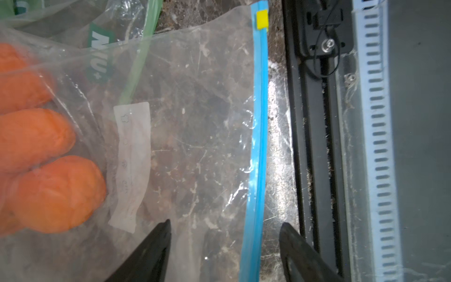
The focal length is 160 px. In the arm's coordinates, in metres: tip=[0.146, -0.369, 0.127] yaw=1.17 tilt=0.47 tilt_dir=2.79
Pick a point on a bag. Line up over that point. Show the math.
Bag: at (162, 101)
Where the gripper would land: (225, 180)
Gap right in the image ~ -0.086 m
Gap up in the image ~ 0.099 m
Image right, in the arm's axes = (cos(yaw), sin(yaw)) = (cos(1.17), sin(1.17)) = (0.390, 0.921)
Image up, in the arm's axes = (-sin(yaw), cos(yaw)) = (-0.921, 0.390)
Move = gap right * image right + gap up * image up = -0.086 * (0.390, 0.921) + 0.099 * (-0.921, 0.390) = (-0.125, -0.041) m
Target = tip + move = (0.146, -0.369) + (-0.125, -0.041) = (0.021, -0.410) m
Length of the move = sqrt((-0.125)**2 + (-0.041)**2) = 0.132 m
Lined up before the move (within 0.02 m)? 0.132 >= 0.02, so no
